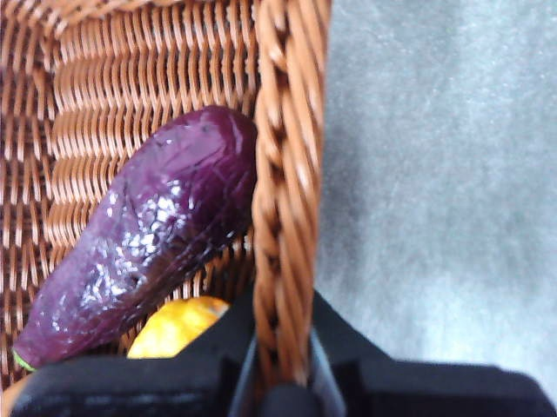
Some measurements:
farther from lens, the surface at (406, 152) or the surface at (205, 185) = the surface at (406, 152)
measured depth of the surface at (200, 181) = 11.9cm
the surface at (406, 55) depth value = 14.7cm
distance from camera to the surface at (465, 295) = 14.4cm
